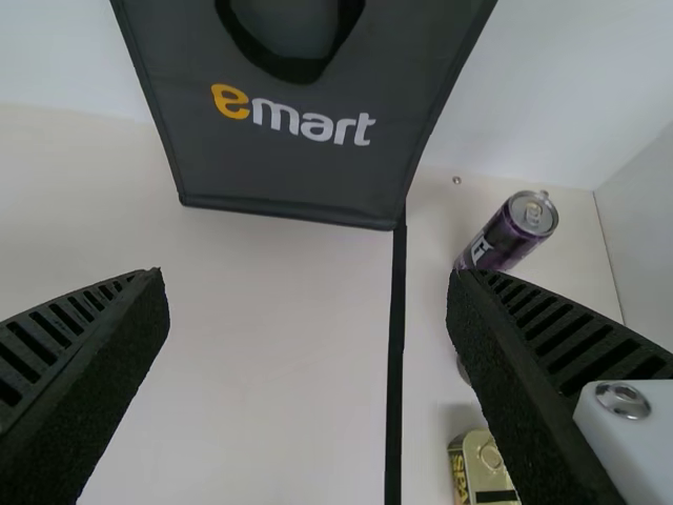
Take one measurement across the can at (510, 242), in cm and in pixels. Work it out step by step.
Actual span: about 5.4 cm
Opposite edges: (490, 219), (523, 257)
Span in pixels = sqrt((523 - 490)^2 + (257 - 219)^2) = 50 px
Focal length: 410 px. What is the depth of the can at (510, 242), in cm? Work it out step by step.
Distance = focal length * actual span / span in pixels = 410 * 5.4 / 50 = 44.3 cm
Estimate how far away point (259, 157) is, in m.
0.448
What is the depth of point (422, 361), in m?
0.492
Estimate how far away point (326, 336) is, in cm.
49.2
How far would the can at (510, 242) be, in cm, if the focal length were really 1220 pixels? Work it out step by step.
Distance = focal length * actual span / span in pixels = 1220 * 5.4 / 50 = 131.8 cm
